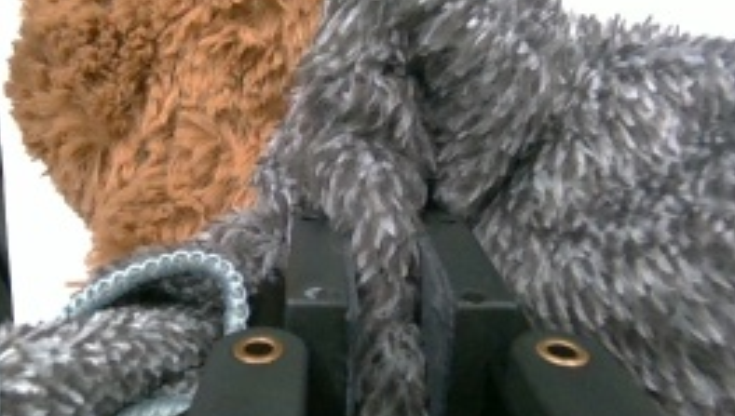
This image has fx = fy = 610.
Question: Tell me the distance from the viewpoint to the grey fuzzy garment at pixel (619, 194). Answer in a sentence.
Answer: It's about 10.6 centimetres away.

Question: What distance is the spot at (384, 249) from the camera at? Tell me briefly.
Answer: About 9.1 centimetres.

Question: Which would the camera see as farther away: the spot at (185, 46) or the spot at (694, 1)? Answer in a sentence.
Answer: The spot at (694, 1) is further away.

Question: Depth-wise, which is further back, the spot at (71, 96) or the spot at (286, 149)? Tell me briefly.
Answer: the spot at (71, 96)

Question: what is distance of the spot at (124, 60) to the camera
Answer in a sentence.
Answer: The camera is 15.6 centimetres from the spot at (124, 60).

